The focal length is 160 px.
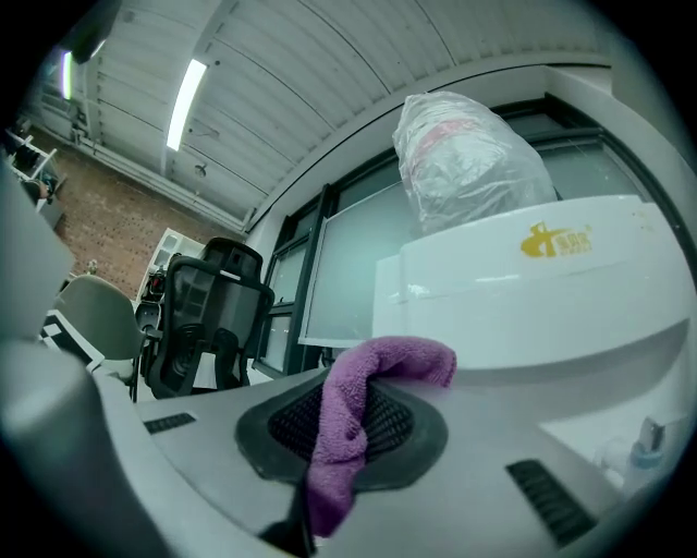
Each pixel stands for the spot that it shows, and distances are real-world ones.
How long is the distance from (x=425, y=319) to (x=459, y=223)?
14.4 centimetres

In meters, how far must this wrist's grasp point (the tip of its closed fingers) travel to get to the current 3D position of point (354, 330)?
0.907

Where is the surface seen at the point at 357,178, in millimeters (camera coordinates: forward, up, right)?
(1670, 1206, 107)

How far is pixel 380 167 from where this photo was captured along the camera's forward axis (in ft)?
4.955

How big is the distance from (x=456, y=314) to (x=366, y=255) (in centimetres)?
107.2

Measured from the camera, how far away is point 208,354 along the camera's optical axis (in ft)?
1.761

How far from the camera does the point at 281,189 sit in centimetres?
202.5

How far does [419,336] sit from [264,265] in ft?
7.431

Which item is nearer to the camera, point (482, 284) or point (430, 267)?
point (482, 284)

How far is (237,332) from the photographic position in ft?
2.342

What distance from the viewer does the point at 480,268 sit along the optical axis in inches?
3.54

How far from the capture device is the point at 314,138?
61.60 inches

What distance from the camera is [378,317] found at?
0.434 feet

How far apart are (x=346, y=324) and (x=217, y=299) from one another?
0.736 metres

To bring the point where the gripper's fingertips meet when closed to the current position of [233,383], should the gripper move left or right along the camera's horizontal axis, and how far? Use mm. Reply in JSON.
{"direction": "left", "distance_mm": 569}

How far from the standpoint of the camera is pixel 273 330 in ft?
5.617

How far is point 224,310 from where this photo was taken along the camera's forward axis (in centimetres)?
65.3

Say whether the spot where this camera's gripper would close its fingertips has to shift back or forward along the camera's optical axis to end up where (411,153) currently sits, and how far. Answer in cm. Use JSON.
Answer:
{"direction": "forward", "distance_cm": 17.1}

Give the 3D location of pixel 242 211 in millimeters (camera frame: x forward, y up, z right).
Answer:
(2640, 1372, -1992)

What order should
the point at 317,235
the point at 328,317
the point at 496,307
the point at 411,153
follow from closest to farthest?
the point at 496,307 < the point at 411,153 < the point at 328,317 < the point at 317,235

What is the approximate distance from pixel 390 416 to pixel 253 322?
0.885 meters

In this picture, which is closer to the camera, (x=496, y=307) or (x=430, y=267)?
(x=496, y=307)

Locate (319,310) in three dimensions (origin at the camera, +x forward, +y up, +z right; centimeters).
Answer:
(124.5, -19.4, -22.0)

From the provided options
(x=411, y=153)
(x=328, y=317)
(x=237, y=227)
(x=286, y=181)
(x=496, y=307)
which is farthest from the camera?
(x=237, y=227)

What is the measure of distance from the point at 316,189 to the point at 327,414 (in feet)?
7.679

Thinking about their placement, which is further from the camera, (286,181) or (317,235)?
(286,181)

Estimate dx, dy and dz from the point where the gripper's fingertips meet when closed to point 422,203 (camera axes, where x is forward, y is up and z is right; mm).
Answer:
(108, 173, 115)
